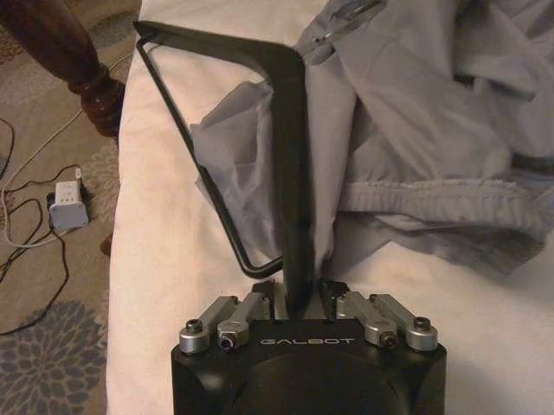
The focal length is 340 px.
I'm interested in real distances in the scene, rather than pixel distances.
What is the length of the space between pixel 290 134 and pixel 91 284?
1027 mm

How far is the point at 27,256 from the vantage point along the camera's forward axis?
115.3 cm

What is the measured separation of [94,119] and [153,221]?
499mm

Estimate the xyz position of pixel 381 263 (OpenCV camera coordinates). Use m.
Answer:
(0.065, 0.032, 0.214)

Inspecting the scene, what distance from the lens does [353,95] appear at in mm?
234

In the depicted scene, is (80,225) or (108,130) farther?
(80,225)

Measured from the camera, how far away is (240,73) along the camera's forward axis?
341 millimetres

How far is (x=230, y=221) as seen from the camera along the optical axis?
0.776 ft

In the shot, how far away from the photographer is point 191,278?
0.763 ft

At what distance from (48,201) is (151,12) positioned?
926mm

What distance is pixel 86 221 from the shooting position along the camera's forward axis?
1.17 meters

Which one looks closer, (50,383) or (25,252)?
(50,383)

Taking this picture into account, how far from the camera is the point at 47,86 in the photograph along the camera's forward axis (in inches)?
69.17

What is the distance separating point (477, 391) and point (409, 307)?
0.165 ft

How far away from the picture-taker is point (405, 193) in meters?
0.20

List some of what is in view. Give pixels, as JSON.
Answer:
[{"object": "clothes hanger", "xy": [294, 130]}]

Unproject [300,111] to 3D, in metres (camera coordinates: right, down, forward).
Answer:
(0.016, -0.071, 0.240)

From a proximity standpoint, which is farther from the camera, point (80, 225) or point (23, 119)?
point (23, 119)
